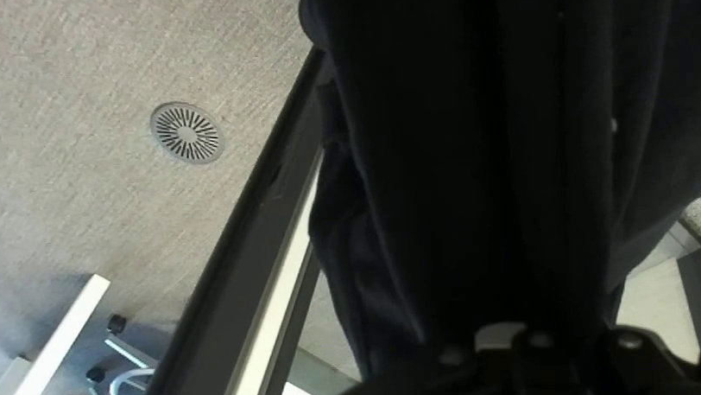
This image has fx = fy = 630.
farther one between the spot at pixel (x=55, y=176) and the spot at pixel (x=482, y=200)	The spot at pixel (x=55, y=176).
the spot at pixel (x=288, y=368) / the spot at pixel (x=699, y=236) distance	1.7 m.
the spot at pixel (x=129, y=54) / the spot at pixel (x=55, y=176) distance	0.6 m.
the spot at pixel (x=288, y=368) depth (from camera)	0.6 m.
